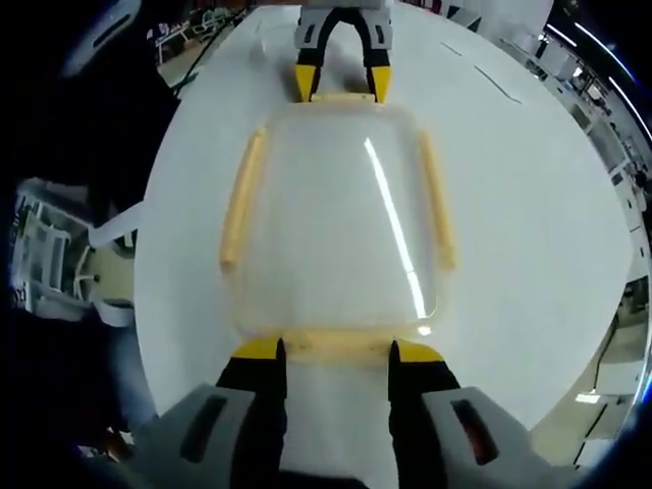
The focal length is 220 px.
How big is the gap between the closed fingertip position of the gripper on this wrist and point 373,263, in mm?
49

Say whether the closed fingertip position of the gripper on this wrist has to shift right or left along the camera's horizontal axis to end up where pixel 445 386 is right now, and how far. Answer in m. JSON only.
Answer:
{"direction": "right", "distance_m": 0.029}

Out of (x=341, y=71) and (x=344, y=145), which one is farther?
(x=341, y=71)

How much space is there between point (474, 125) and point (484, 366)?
0.827 ft

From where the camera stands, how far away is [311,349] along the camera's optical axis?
12.1 centimetres

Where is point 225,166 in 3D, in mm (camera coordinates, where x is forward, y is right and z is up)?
(165, -101, 74)

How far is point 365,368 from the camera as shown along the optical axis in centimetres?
11.9

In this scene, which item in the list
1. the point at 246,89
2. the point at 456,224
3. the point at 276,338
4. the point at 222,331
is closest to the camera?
the point at 276,338

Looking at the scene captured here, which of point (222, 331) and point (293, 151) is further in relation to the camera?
point (293, 151)

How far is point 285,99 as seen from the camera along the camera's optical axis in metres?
0.19

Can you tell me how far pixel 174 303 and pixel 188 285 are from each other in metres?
0.02

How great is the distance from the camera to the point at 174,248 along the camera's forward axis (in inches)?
5.59

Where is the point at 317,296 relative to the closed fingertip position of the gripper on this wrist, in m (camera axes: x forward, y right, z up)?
(0.005, -0.024, 0.025)

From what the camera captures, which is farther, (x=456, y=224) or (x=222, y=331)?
(x=456, y=224)

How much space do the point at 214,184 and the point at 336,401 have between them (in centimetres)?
19.2

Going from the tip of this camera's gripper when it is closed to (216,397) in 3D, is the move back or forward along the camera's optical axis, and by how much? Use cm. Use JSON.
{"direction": "back", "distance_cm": 7.5}

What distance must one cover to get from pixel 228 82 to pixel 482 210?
37.1 centimetres

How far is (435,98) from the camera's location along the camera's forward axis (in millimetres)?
201

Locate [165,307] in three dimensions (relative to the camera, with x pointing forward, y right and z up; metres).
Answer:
(0.127, -0.138, -0.047)

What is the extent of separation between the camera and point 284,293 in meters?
0.13

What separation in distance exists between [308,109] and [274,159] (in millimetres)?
72

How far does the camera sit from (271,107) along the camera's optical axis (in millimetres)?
190

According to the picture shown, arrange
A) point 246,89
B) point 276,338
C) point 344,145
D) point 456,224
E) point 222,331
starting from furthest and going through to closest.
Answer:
point 246,89 > point 344,145 > point 456,224 > point 222,331 > point 276,338

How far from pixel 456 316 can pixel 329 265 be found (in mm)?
95

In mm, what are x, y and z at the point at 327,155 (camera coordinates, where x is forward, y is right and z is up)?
(166, -8, 77)

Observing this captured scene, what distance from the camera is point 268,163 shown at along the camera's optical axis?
164mm

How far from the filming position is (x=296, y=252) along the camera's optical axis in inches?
5.55
